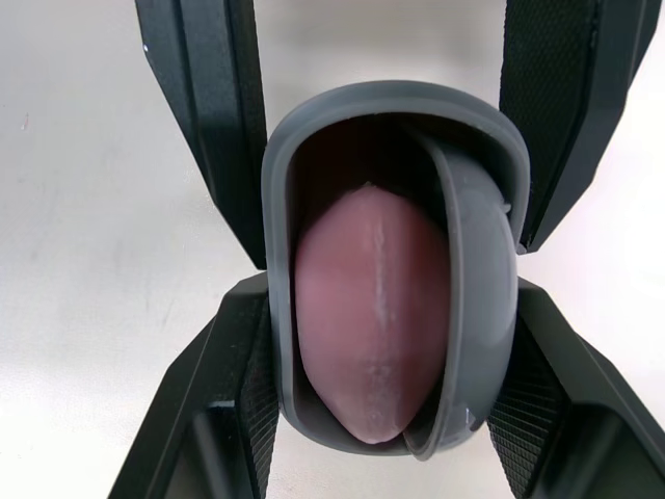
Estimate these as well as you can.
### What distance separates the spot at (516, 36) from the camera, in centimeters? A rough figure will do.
8 cm

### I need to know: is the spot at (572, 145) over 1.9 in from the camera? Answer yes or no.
yes

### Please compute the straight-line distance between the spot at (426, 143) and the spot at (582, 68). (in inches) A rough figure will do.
1 in

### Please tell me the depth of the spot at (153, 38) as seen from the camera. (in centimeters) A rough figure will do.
6 cm

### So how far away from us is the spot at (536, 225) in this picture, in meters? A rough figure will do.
0.08 m

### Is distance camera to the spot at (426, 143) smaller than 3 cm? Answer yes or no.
no

